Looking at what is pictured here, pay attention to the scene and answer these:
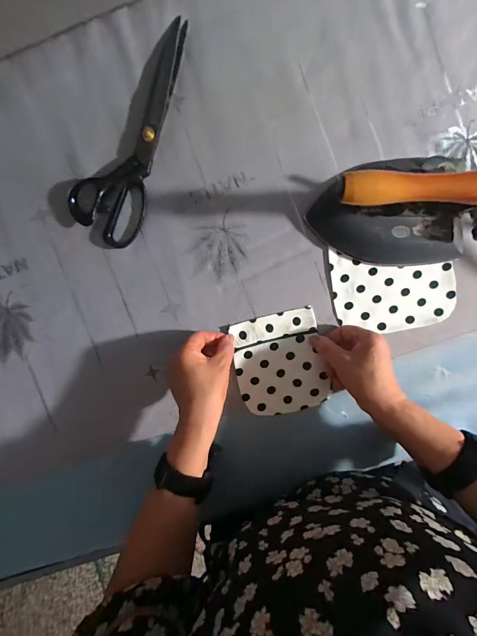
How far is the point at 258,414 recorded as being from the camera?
1.402 feet

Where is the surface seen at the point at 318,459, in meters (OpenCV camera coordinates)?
(0.110, 0.195, 0.423)

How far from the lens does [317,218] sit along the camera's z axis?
0.399 metres

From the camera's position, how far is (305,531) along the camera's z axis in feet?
0.849

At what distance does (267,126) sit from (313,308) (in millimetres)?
249

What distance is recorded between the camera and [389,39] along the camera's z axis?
393 mm

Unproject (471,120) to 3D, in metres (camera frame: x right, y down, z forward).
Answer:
(0.300, -0.254, 0.395)

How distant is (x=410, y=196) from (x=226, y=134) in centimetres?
25.1

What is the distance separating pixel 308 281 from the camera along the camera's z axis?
1.370 feet

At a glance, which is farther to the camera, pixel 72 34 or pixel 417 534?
pixel 72 34

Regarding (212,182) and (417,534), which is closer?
(417,534)

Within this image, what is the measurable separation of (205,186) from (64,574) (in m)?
1.739

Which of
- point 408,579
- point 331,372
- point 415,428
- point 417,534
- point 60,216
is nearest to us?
point 408,579

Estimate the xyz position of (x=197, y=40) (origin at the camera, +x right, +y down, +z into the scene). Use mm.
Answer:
(-53, -360, 398)

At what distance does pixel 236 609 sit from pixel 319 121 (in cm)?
50.8

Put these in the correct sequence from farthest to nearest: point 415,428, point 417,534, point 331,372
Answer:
point 331,372 → point 415,428 → point 417,534

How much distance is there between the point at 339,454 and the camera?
421 millimetres

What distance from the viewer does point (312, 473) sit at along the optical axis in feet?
1.378

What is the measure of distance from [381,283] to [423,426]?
185mm

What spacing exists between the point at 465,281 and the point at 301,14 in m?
0.401

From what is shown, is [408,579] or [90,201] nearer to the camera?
[408,579]

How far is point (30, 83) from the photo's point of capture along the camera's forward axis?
0.414 metres

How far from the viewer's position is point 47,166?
422 mm
